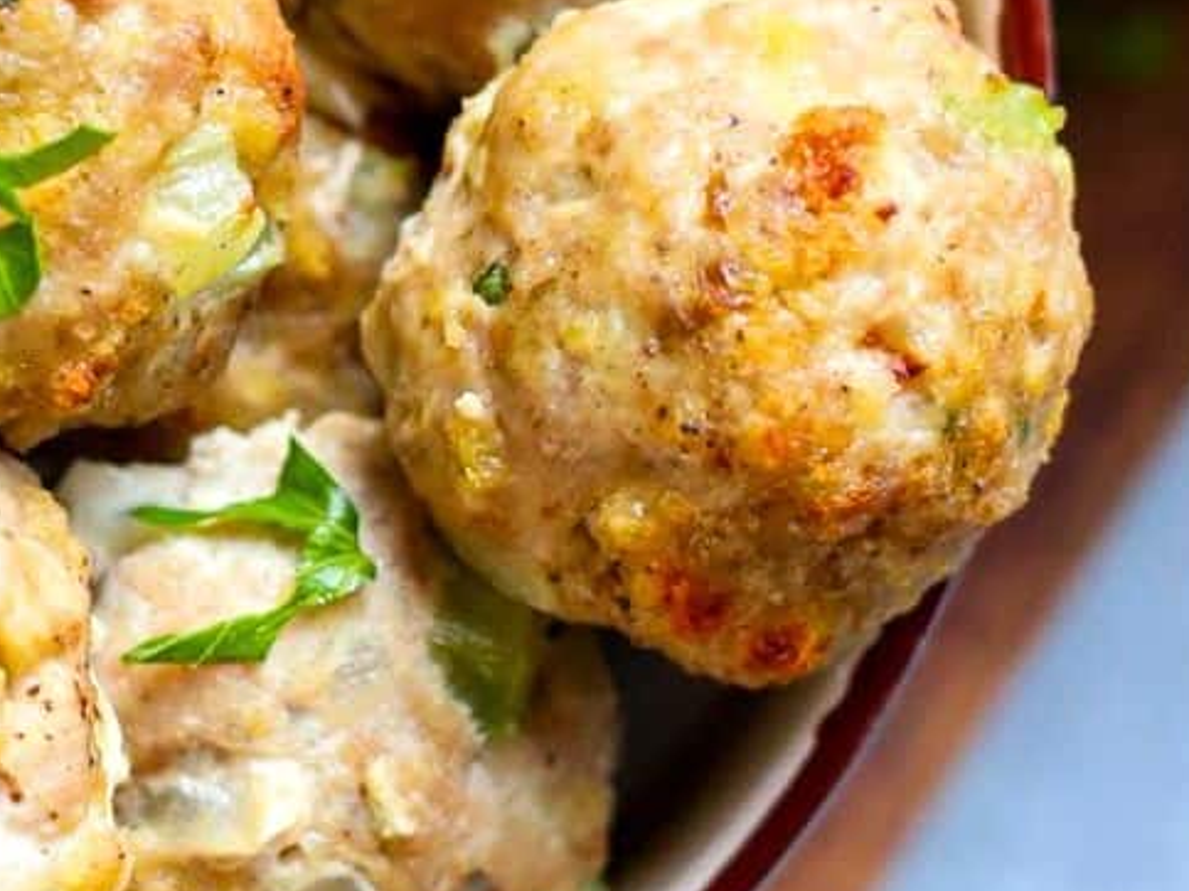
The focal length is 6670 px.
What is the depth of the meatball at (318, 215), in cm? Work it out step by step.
Opposite edges: (316, 48), (188, 434)
Physical size ≈ 2.4 cm
Size in the image = sqrt((316 - 188)^2 + (434 - 48)^2) = 407 px
Depth = focal length * physical size / size in the image = 6670 * 2.4 / 407 = 39.3 cm
